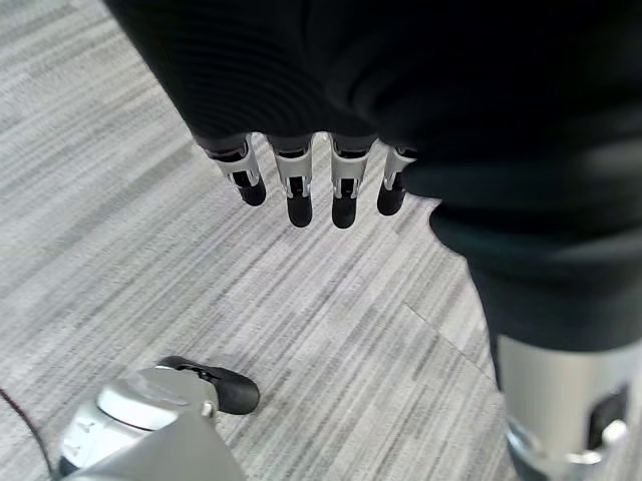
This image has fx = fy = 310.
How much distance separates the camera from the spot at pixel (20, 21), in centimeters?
approximately 57.0 centimeters

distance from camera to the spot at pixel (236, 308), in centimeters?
approximately 55.9 centimeters

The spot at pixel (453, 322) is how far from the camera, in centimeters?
approximately 68.7 centimeters

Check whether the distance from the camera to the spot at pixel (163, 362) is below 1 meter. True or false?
true

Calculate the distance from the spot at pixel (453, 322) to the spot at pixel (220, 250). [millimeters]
approximately 514 millimeters

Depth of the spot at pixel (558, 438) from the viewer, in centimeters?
approximately 7.6 centimeters

